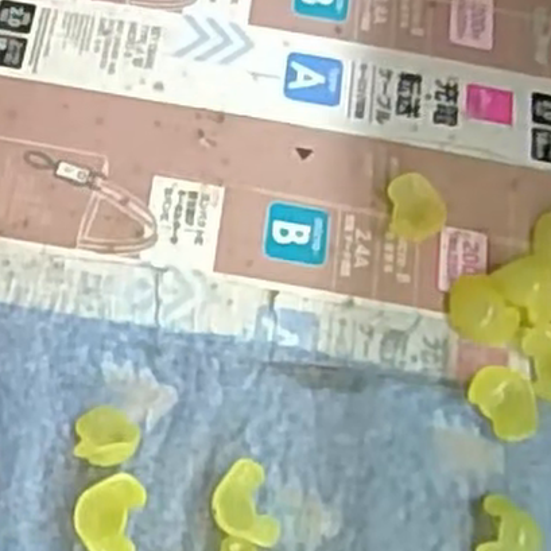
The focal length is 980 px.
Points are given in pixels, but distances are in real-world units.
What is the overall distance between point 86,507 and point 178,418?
0.04 metres

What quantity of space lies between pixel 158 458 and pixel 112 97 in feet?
0.41

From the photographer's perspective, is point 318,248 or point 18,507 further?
point 318,248

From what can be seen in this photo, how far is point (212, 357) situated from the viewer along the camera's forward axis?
0.30 m

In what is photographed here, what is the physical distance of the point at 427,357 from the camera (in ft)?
1.04

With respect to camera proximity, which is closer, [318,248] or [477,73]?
[318,248]

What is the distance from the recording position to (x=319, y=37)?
354 millimetres

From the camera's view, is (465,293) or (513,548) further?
(465,293)

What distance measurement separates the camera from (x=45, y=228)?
12.13 inches

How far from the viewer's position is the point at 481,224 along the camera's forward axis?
338 mm

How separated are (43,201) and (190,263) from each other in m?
0.05

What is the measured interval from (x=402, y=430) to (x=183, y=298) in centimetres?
7.7

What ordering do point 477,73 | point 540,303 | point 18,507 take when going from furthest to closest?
point 477,73 → point 540,303 → point 18,507

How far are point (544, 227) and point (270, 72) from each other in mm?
106

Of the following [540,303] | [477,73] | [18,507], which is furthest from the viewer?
[477,73]

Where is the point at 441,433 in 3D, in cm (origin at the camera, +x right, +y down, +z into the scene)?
(5.0, 4.8, 30.8)

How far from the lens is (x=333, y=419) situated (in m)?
0.30

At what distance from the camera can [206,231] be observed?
31.6 centimetres

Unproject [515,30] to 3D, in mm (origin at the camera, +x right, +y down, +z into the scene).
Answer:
(87, -90, 370)

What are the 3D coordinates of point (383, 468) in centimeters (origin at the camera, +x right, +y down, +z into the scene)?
(3.1, 5.7, 29.9)

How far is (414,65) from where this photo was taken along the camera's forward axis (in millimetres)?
356

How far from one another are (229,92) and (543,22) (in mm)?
123

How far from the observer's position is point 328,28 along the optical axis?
35.5 centimetres
